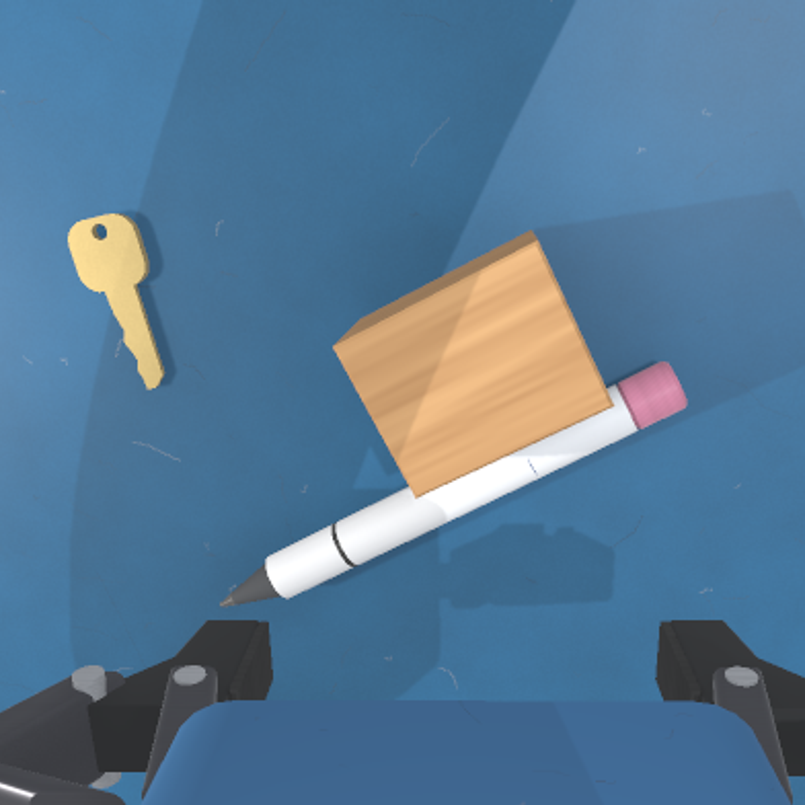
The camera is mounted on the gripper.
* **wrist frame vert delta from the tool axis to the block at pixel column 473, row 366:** Up: 3.8 centimetres.
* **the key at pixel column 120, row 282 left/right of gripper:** Left.
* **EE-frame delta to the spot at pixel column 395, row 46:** Left: 1.7 centimetres, up: 10.5 centimetres and forward: 9.6 centimetres.
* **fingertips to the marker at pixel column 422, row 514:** 8.3 centimetres.
